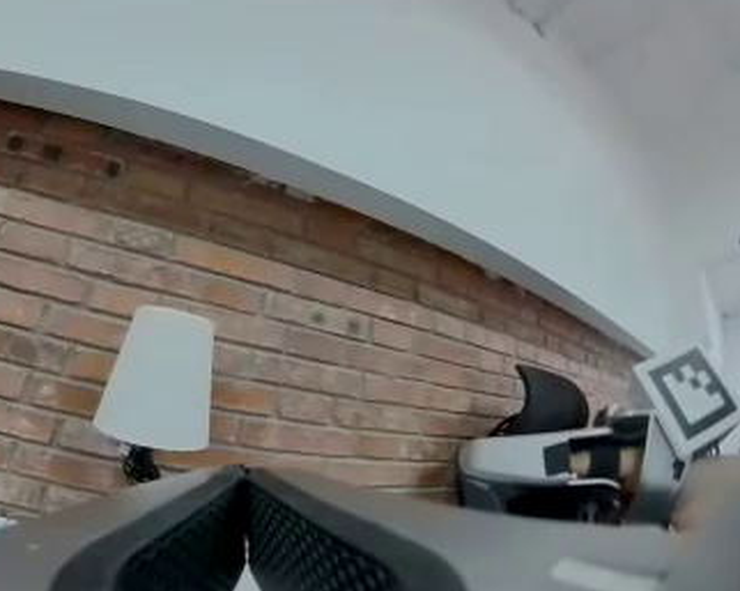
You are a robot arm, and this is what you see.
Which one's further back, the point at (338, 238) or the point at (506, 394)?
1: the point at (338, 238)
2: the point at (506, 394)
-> 2
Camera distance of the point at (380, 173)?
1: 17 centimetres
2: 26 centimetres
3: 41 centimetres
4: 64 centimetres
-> 4
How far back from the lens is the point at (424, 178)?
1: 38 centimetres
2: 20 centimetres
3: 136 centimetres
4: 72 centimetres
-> 4
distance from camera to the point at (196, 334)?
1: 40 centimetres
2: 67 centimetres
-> 1
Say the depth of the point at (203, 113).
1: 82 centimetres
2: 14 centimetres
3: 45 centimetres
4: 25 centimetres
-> 3
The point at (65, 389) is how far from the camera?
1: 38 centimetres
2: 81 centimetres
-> 1
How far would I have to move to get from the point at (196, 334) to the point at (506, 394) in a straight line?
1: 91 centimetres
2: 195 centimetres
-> 1
